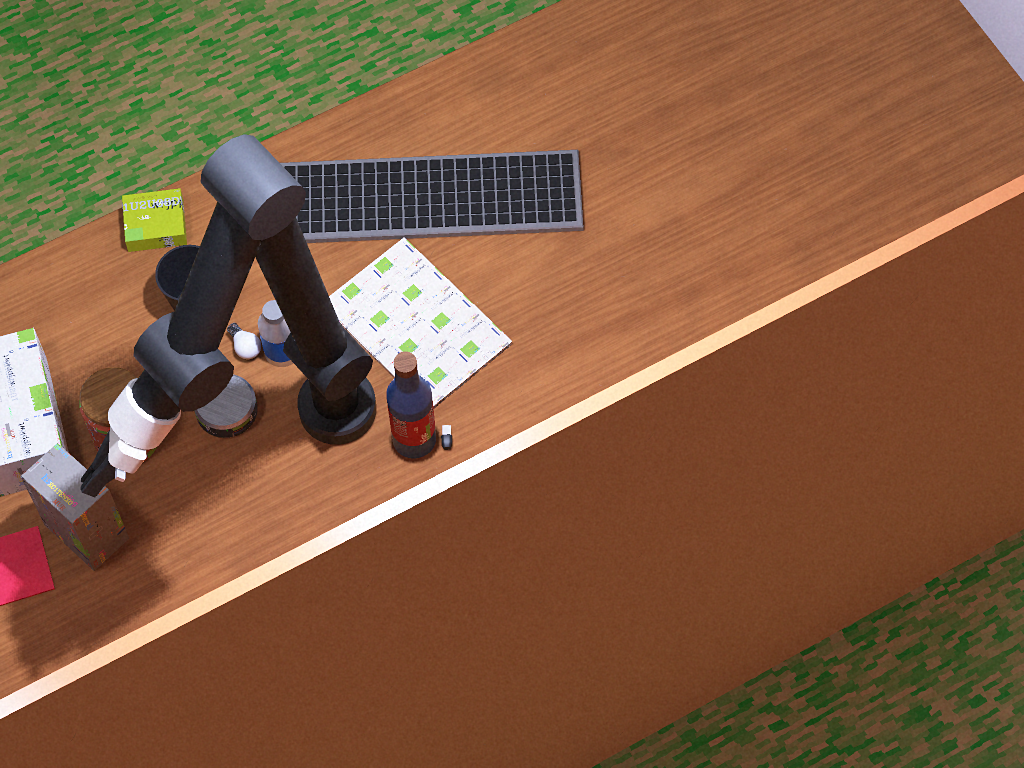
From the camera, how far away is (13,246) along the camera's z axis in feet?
14.480

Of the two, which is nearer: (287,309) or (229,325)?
(287,309)

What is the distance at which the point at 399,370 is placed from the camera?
2.990 meters

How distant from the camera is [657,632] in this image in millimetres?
3513

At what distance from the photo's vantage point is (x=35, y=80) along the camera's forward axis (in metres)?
4.579

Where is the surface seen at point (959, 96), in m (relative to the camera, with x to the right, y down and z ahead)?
(0.656, -0.421, 3.437)

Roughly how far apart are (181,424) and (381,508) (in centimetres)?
66.0

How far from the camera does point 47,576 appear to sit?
3.116 m

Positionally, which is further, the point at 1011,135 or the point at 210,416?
the point at 1011,135

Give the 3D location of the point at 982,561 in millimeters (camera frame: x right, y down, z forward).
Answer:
(824, 311, 4106)

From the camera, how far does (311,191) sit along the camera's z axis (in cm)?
335.9

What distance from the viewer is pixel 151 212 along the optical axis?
3.331 meters

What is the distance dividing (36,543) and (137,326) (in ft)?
1.140

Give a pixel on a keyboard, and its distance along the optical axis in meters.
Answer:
(439, 196), 3.353 meters

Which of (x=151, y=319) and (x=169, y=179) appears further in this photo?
(x=169, y=179)

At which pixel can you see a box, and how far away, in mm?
[74, 508], 2985 mm

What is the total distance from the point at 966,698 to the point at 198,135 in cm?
178.9

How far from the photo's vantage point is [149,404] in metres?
2.753

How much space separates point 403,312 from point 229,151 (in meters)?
0.716
